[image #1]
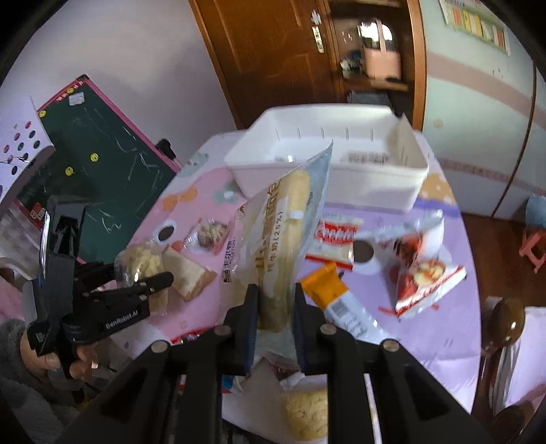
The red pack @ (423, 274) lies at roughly 17.2 cm from the camera.
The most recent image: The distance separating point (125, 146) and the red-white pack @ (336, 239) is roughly 75.3 cm.
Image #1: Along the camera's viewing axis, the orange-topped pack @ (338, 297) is 21.6 cm out.
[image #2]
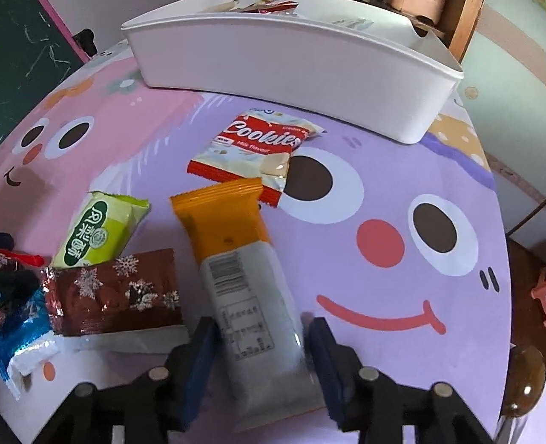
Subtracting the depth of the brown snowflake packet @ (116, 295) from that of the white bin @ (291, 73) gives 8.4 cm.
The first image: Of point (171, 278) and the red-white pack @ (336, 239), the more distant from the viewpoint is the red-white pack @ (336, 239).
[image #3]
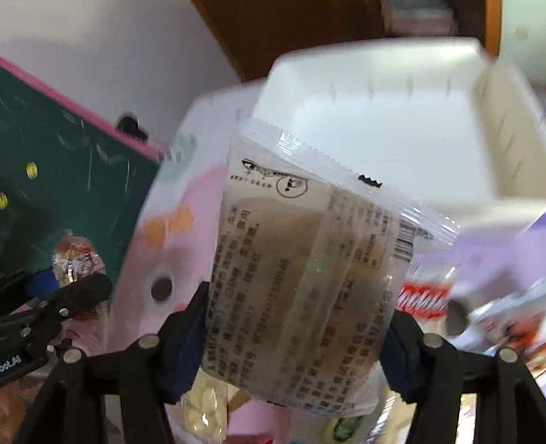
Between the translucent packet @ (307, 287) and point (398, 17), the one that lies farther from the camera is point (398, 17).
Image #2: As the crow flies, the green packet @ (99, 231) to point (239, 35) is 17.5 cm.
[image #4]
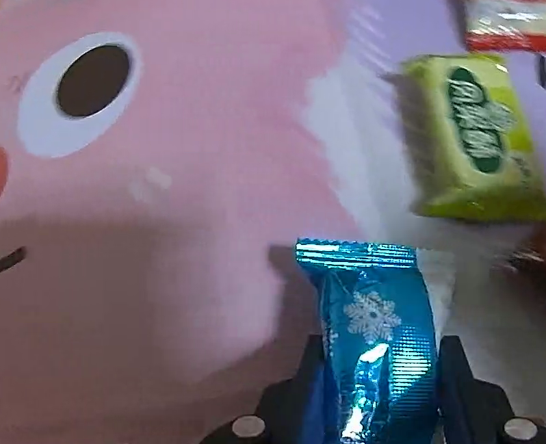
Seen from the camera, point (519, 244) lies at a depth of 13.6 cm.
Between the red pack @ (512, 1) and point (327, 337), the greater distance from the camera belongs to the red pack @ (512, 1).
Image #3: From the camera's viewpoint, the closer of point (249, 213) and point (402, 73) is point (249, 213).
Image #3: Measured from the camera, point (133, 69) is 91.1 cm away.
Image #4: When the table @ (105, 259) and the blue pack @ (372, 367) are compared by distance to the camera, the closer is the blue pack.
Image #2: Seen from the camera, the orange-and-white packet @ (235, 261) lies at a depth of 11.8 cm.
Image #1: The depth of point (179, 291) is 28.0 cm.
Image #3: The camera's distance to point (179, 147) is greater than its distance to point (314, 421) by 29.4 cm.
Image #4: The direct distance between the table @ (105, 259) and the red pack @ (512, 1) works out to 21.2 cm.
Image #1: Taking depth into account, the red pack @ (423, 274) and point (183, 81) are 147.8 cm apart.
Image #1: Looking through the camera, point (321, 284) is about 23.3 cm away.
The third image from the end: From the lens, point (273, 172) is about 15.5 cm away.
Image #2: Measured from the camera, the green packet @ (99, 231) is 12.8 cm away.
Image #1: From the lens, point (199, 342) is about 6.7 cm away.
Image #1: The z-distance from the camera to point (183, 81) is 96.1 cm.
